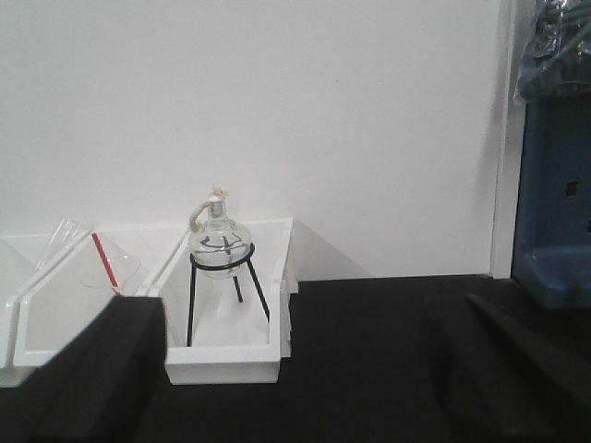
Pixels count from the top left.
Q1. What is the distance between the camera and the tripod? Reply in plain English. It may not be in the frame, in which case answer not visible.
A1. That's 22.1 inches.

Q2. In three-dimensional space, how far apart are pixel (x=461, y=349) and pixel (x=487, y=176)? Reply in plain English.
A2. Straight line: 23.0 inches.

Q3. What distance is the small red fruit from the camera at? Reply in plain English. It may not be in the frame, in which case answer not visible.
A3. not visible

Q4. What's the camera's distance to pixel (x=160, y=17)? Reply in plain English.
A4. Approximately 22.6 inches.

